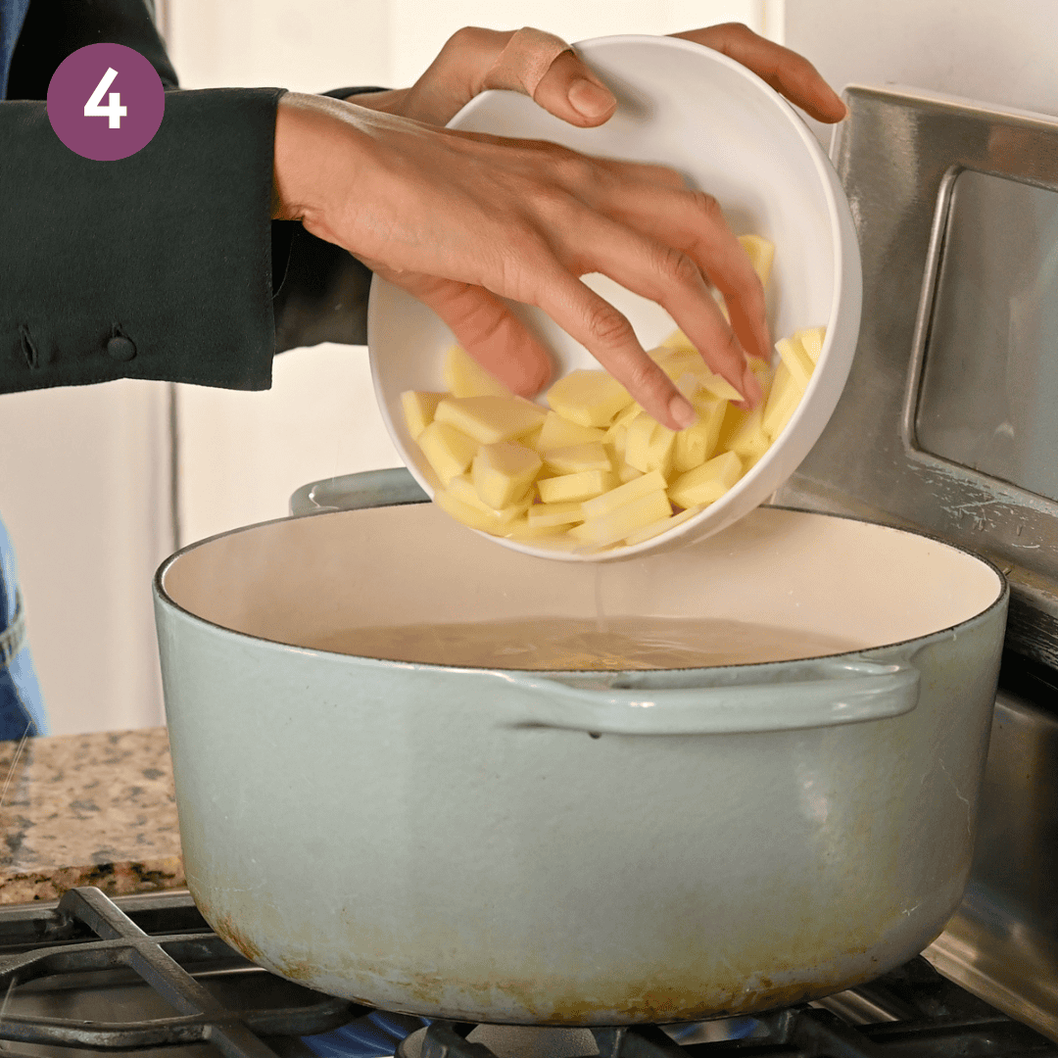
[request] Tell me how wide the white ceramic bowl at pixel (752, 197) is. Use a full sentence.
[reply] The width across the white ceramic bowl at pixel (752, 197) works out to 17.1 cm.
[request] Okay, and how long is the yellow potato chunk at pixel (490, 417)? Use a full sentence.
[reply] At full length, the yellow potato chunk at pixel (490, 417) measures close to 4.1 cm.
